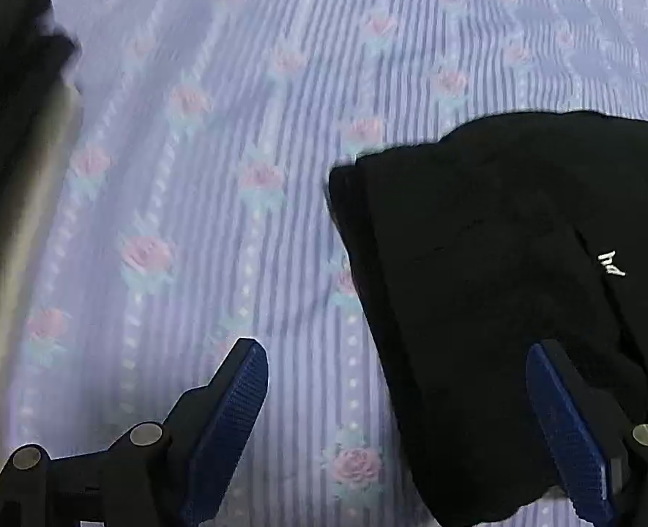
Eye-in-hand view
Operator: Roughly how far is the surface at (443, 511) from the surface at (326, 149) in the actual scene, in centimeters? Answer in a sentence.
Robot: Taking depth into account, the surface at (443, 511) and the surface at (326, 149) are 17.9 centimeters apart.
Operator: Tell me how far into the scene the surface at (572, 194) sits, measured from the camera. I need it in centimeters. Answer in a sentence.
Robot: Looking through the camera, the surface at (572, 194) is about 21.7 centimeters away.
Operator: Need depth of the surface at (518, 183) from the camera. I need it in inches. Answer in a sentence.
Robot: The surface at (518, 183) has a depth from the camera of 8.4 inches.
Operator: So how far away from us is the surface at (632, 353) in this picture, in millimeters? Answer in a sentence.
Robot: Relative to the camera, the surface at (632, 353) sits at a depth of 186 millimeters.
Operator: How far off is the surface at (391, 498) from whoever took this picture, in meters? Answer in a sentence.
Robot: The camera sees the surface at (391, 498) at a depth of 0.176 meters.
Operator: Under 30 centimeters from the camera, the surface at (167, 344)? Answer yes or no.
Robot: Yes
